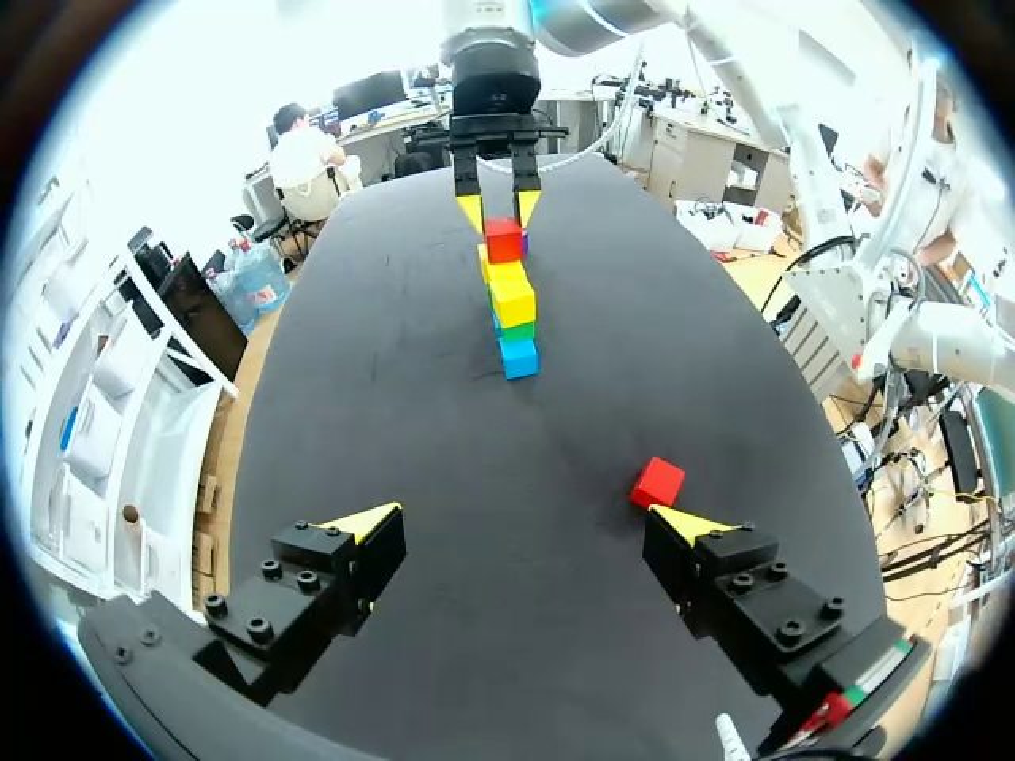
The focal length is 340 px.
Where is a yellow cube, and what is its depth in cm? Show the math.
Location: (513, 294)
Edge pixels: (509, 277), (518, 324)
Size in the image = √((518 - 509)² + (324 - 277)²) = 48 px
Physical size ≈ 4.0 cm
Depth = focal length · physical size / size in the image = 340 · 4.0 / 48 = 28.3 cm
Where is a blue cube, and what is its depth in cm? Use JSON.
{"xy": [519, 355], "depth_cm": 30.1}
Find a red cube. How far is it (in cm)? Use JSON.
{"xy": [660, 482], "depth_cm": 22.9}
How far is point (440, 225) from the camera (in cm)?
50.8
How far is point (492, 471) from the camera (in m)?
0.271
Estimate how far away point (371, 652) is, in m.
0.181
